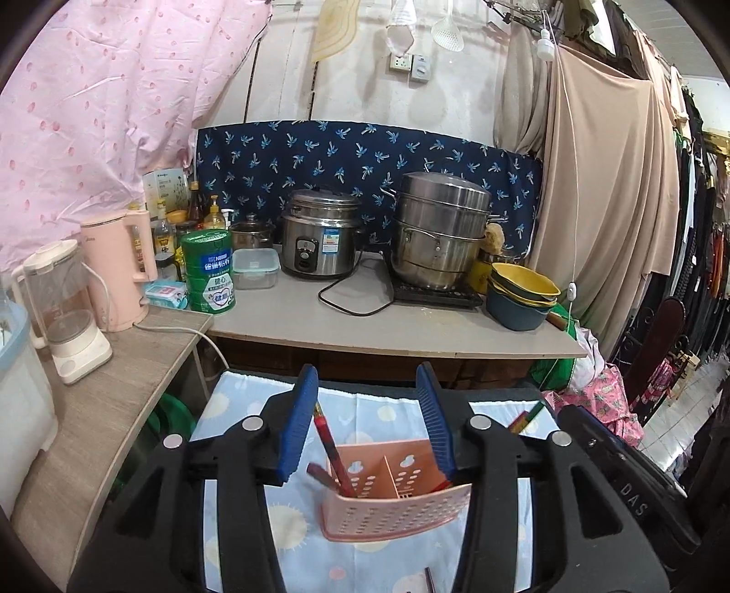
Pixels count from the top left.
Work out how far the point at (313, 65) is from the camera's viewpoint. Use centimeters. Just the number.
86
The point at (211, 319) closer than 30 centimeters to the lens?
no
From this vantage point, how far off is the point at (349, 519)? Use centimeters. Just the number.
21
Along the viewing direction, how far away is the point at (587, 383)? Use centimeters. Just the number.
73
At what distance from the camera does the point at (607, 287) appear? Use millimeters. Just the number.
953
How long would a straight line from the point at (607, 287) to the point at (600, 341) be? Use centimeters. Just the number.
26
